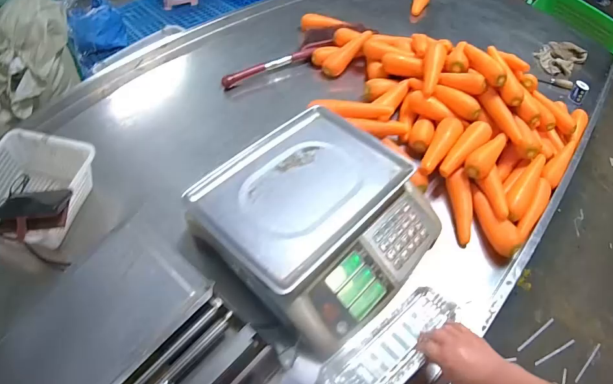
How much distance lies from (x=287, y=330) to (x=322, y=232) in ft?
0.507

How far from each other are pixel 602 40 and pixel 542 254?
116.0cm

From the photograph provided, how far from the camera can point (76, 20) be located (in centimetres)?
179.5

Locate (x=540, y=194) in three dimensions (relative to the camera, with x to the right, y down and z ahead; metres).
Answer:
(0.493, 0.000, 0.743)

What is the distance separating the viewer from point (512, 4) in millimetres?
1591

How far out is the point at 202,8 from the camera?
2.601 metres

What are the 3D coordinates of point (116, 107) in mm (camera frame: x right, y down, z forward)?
(-508, -227, 959)

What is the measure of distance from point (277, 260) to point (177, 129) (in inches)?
19.03

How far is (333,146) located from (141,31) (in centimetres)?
222.7

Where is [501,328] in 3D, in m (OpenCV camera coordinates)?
(0.765, 0.537, 1.376)

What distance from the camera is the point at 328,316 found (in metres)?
0.563

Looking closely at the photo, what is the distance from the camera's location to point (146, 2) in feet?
8.812

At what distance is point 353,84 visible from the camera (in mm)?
1056

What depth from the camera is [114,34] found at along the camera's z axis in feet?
7.376

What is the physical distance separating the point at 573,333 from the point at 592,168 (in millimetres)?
1194

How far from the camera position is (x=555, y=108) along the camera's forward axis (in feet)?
2.930

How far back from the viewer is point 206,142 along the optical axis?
862 mm
